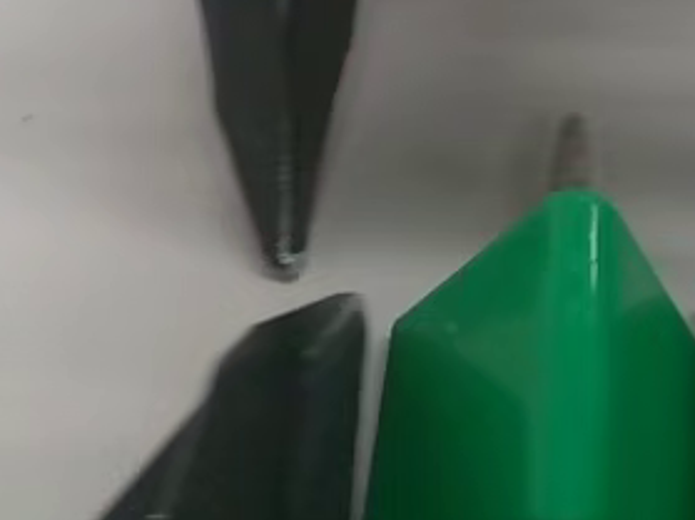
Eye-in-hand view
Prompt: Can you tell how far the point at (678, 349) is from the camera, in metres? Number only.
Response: 0.086

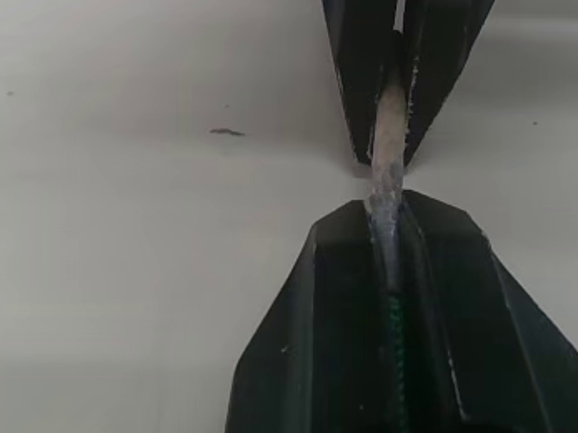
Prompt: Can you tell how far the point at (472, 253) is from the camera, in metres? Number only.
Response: 0.074

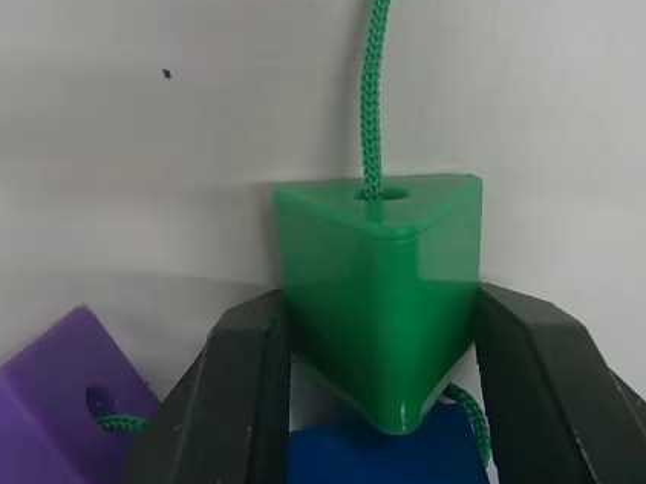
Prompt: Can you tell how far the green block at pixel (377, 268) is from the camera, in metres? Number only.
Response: 0.075

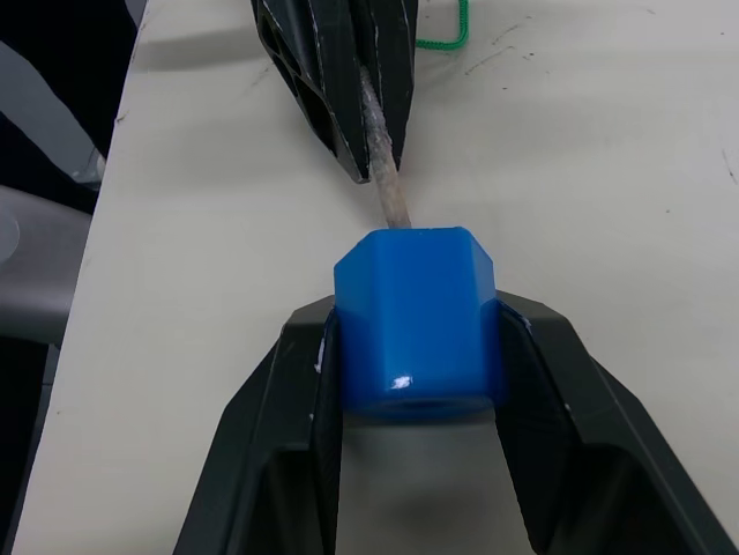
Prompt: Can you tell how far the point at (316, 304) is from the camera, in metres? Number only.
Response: 0.089

